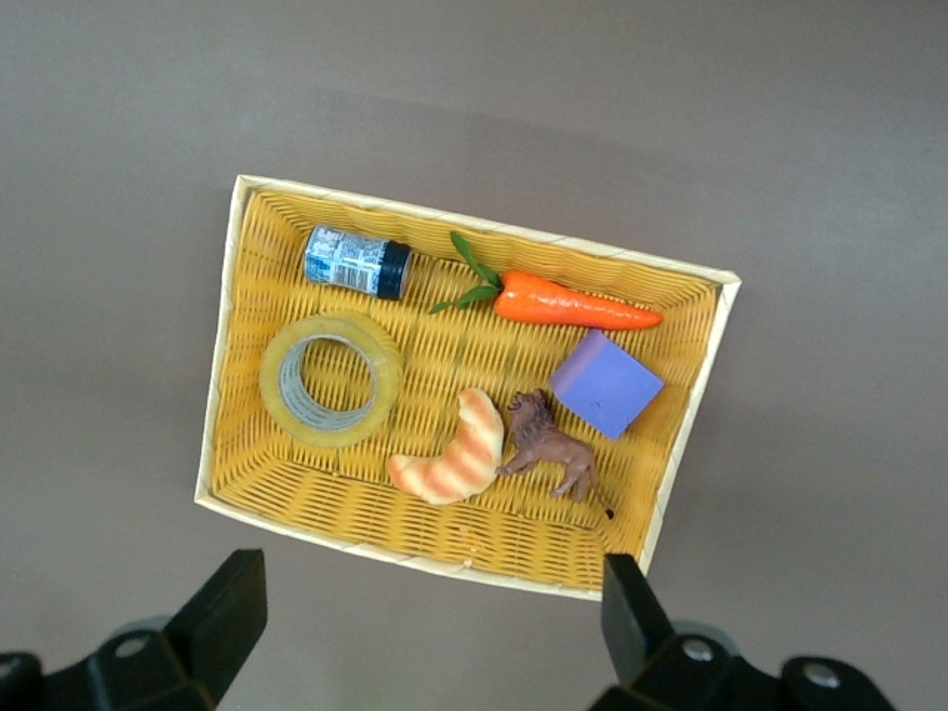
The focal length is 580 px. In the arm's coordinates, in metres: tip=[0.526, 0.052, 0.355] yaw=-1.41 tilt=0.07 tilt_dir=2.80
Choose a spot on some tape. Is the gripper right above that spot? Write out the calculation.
Tape: pixel (307, 421)
Where the gripper would land: (475, 353)
Error right in the image ≈ -0.140 m
Error up in the image ≈ -0.049 m
Image right, in the arm's axes = (cos(yaw), sin(yaw)) = (cos(-1.41), sin(-1.41)) = (0.160, -0.987)
Image up, in the arm's axes = (-sin(yaw), cos(yaw)) = (0.987, 0.160)
Move = error right × image right + error up × image up = -0.140 × (0.160, -0.987) + (-0.049) × (0.987, 0.160) = (-0.071, 0.130) m
Goal = tip + move = (0.526, 0.052) + (-0.071, 0.130) = (0.455, 0.182) m
Length of the move = √((-0.071)² + 0.130²) = 0.148 m
Lined up (within 0.02 m)? 0.148 ≥ 0.02, so no
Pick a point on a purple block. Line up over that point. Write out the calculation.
Purple block: pixel (600, 381)
Where the gripper would land: (475, 353)
Error right in the image ≈ 0.100 m
Error up in the image ≈ -0.012 m
Image right, in the arm's axes = (cos(yaw), sin(yaw)) = (cos(-1.41), sin(-1.41)) = (0.160, -0.987)
Image up, in the arm's axes = (-sin(yaw), cos(yaw)) = (0.987, 0.160)
Move = error right × image right + error up × image up = 0.100 × (0.160, -0.987) + (-0.012) × (0.987, 0.160) = (0.004, -0.101) m
Goal = tip + move = (0.526, 0.052) + (0.004, -0.101) = (0.530, -0.049) m
Length of the move = √(0.004² + (-0.101)²) = 0.101 m
Lined up before moving (within 0.02 m)? 0.101 ≥ 0.02, so no
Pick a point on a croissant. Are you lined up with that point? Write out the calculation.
Croissant: pixel (442, 480)
Where the gripper would land: (475, 353)
Error right in the image ≈ -0.029 m
Error up in the image ≈ -0.107 m
Image right, in the arm's axes = (cos(yaw), sin(yaw)) = (cos(-1.41), sin(-1.41)) = (0.160, -0.987)
Image up, in the arm's axes = (-sin(yaw), cos(yaw)) = (0.987, 0.160)
Move = error right × image right + error up × image up = -0.029 × (0.160, -0.987) + (-0.107) × (0.987, 0.160) = (-0.110, 0.012) m
Goal = tip + move = (0.526, 0.052) + (-0.110, 0.012) = (0.416, 0.064) m
Length of the move = √((-0.110)² + 0.012²) = 0.111 m
Lined up (within 0.02 m)? 0.111 ≥ 0.02, so no
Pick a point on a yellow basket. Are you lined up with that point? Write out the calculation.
Yellow basket: pixel (511, 536)
Where the gripper would land: (475, 353)
Error right in the image ≈ 0.031 m
Error up in the image ≈ -0.165 m
Image right, in the arm's axes = (cos(yaw), sin(yaw)) = (cos(-1.41), sin(-1.41)) = (0.160, -0.987)
Image up, in the arm's axes = (-sin(yaw), cos(yaw)) = (0.987, 0.160)
Move = error right × image right + error up × image up = 0.031 × (0.160, -0.987) + (-0.165) × (0.987, 0.160) = (-0.158, -0.057) m
Goal = tip + move = (0.526, 0.052) + (-0.158, -0.057) = (0.368, -0.005) m
Length of the move = √((-0.158)² + (-0.057)²) = 0.168 m
Lined up (within 0.02 m)? 0.168 ≥ 0.02, so no
